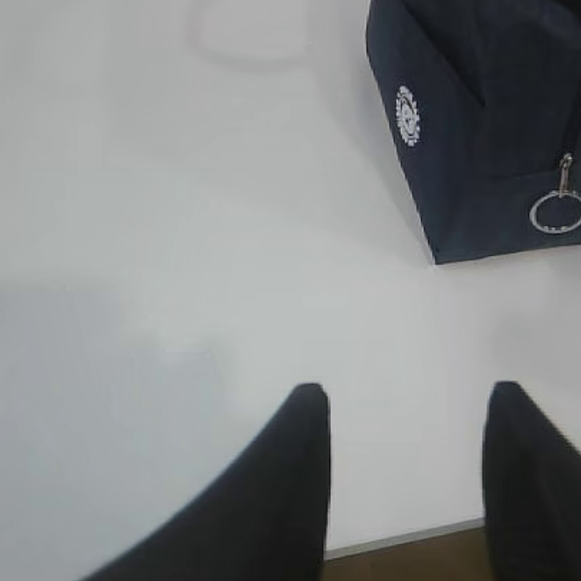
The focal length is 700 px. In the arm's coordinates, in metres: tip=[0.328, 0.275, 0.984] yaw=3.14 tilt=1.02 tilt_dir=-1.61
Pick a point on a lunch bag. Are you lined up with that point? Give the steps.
Lunch bag: at (508, 86)
Where the gripper would land if lowered straight down: below the picture
Offset right in the picture: about 0.055 m
Offset up in the picture: about 0.204 m
Picture right, in the arm's axes = (cos(yaw), sin(yaw)) = (cos(3.14), sin(3.14)) = (-1.000, 0.002)
Picture up, in the arm's axes = (-sin(yaw), cos(yaw)) = (-0.002, -1.000)
Move = offset right * picture right + offset up * picture up = 0.055 * (-1.000, 0.002) + 0.204 * (-0.002, -1.000) = (-0.055, -0.204) m
Goal = tip + move = (0.328, 0.275) + (-0.055, -0.204) = (0.273, 0.071) m
Distance to move = sqrt((-0.055)^2 + (-0.204)^2) = 0.211 m
Lined up (within 0.02 m)? 0.211 >= 0.02, so no
